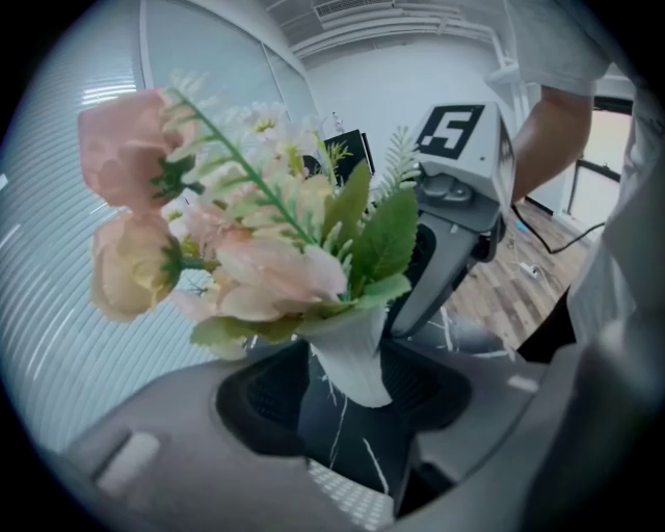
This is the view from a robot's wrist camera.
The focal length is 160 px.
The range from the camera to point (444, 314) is 31 cm.
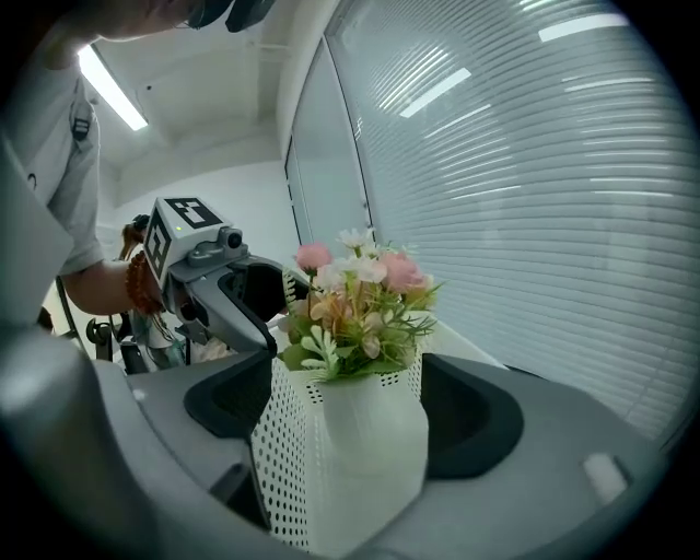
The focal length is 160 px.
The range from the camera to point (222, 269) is 14 cm.
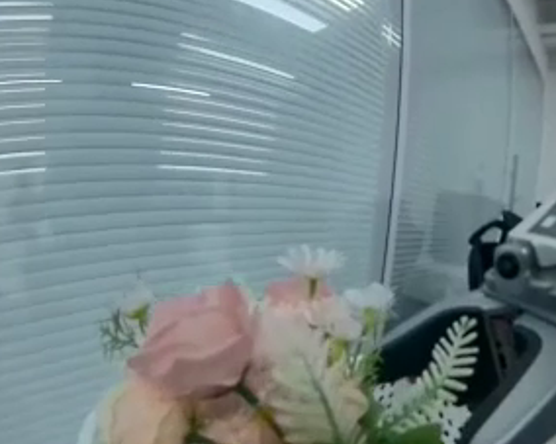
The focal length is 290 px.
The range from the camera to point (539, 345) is 11 cm.
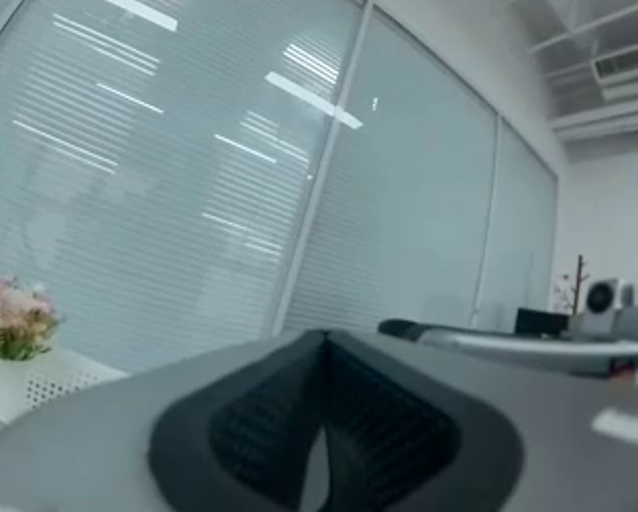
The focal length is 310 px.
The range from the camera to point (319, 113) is 99 cm.
